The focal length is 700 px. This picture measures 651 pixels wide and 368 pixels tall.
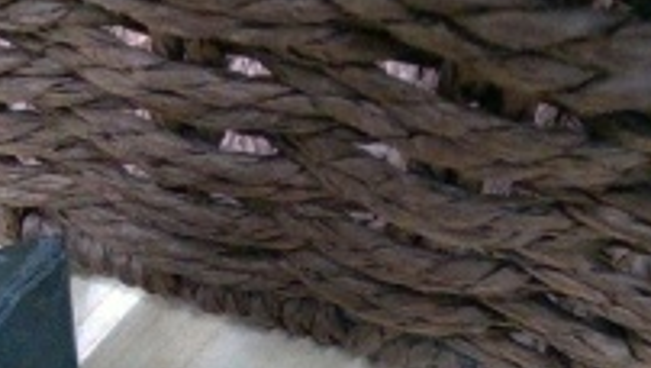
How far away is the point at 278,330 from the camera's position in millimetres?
124

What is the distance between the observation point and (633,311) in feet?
0.29

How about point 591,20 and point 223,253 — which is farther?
point 223,253

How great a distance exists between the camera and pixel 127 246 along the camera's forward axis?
11.5cm

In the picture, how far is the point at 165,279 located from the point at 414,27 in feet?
0.24

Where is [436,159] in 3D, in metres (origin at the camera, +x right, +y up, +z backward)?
(0.012, 0.003, -0.077)

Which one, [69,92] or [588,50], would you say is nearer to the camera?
[588,50]

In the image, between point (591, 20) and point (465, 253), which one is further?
point (465, 253)

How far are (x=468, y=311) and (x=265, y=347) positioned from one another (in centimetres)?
3.8

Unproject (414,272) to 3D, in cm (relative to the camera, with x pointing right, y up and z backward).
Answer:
(1.2, -1.2, -9.7)

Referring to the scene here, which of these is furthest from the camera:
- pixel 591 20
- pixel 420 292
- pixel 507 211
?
pixel 420 292

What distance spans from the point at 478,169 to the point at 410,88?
0.039ft

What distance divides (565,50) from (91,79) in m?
0.06

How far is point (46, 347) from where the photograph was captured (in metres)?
0.08

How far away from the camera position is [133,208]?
107mm

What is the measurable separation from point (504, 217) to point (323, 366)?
0.05 metres

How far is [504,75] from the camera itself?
0.207ft

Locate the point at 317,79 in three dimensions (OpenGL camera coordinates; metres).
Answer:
(-0.001, 0.011, -0.077)

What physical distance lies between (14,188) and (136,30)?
0.04 metres

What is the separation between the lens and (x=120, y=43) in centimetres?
8.1

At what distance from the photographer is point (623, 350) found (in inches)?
3.79

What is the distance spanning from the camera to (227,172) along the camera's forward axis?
9.3 cm

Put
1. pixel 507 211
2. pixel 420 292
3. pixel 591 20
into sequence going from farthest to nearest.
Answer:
pixel 420 292, pixel 507 211, pixel 591 20
